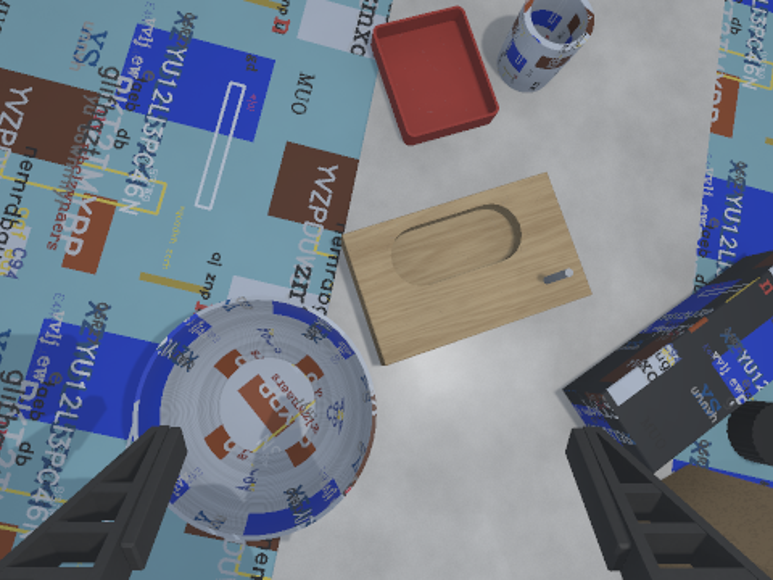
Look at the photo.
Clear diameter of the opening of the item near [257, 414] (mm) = 116
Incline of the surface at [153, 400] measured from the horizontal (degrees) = 71
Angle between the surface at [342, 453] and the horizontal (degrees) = 63
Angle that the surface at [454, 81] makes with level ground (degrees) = 0
